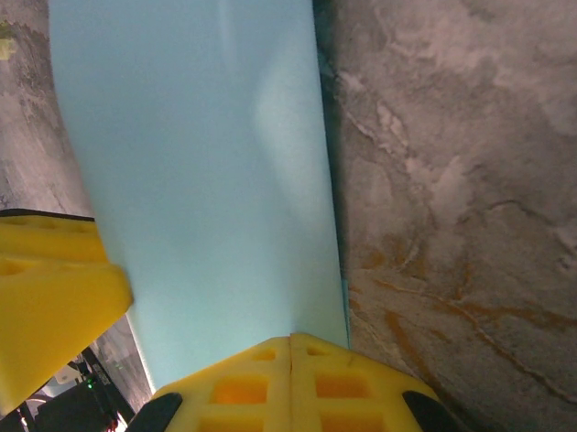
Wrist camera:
Query: Find the difference in distance from the camera, the spot at [245, 357] versus the spot at [463, 265]. [millimeters] Roughly is fine. Just the number.
Result: 24
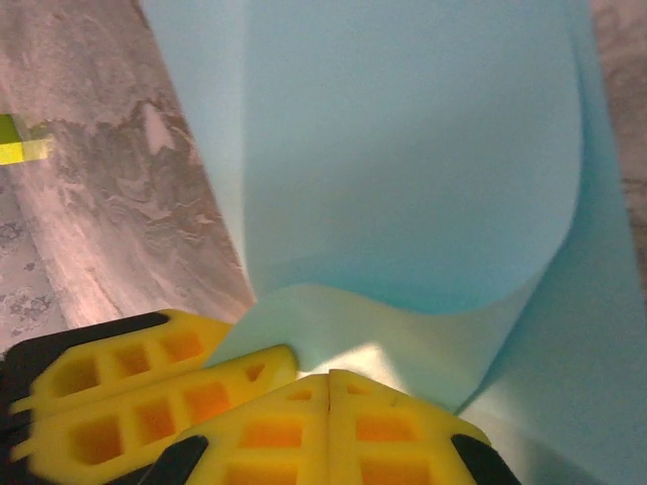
Query: Find the difference in distance from the camera, the spot at [23, 291] versus the spot at [219, 332]. [millimeters] Roughly is fine. Just the number.
Result: 458
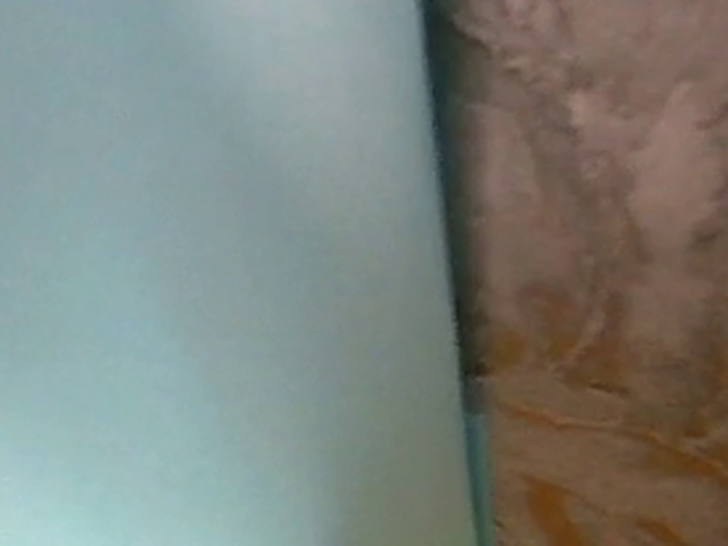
Query: Find the difference in distance from the camera, the spot at [32, 528] versus the spot at [296, 375]. [millimeters] Roughly is fine. Just the number.
Result: 30
